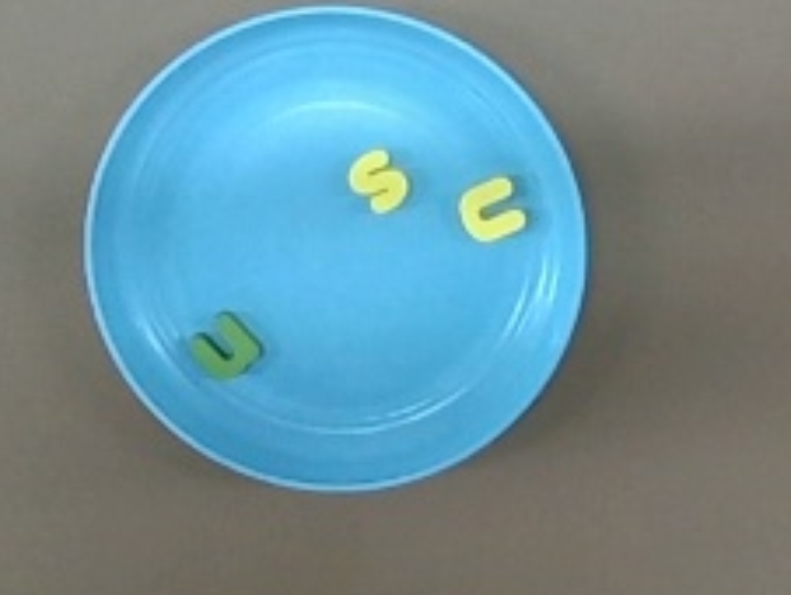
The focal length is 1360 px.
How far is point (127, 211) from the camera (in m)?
0.54
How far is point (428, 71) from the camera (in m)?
0.54
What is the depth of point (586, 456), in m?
0.59
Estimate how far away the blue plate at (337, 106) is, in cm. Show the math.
Physical size ≈ 20.0 cm
Edges: (85, 250), (589, 250)
Size in the image = 589 − 85 = 504 px
Distance = focal length × physical size / size in the image = 1360 × 20.0 / 504 = 54.0 cm
